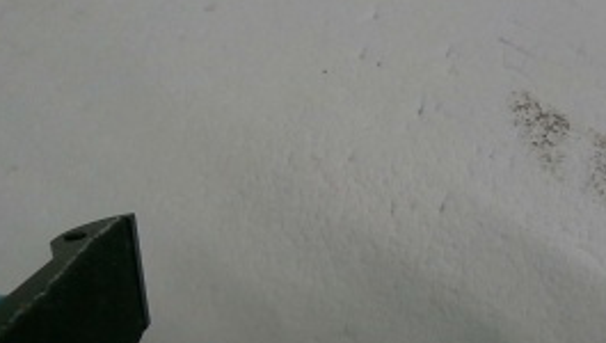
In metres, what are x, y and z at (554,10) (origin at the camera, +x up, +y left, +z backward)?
(0.056, -0.088, -0.174)

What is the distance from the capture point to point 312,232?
13.2cm

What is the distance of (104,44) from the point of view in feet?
0.55

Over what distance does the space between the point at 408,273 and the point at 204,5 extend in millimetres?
114

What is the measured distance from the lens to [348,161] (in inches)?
5.62

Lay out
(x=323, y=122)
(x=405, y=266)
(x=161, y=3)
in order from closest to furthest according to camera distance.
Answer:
(x=405, y=266) → (x=323, y=122) → (x=161, y=3)

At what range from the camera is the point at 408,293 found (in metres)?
0.12

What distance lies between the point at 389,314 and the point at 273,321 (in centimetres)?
2.9

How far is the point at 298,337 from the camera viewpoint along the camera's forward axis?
117 mm

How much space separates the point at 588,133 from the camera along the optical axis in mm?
147

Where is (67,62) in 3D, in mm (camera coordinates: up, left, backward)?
(34, 74, -162)

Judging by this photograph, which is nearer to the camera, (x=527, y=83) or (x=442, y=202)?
(x=442, y=202)

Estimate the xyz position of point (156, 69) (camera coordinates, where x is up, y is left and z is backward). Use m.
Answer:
(0.031, 0.045, -0.161)

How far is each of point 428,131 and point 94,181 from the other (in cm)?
9.6

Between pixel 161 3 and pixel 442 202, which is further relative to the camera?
pixel 161 3

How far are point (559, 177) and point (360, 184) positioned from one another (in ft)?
0.19

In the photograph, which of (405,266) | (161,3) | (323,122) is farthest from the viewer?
(161,3)

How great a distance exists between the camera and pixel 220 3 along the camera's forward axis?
17.6 cm

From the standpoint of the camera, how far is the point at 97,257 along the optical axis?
0.08 metres

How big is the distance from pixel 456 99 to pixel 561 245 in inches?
2.11

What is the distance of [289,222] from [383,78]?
58 mm

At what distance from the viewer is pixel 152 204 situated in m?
0.14
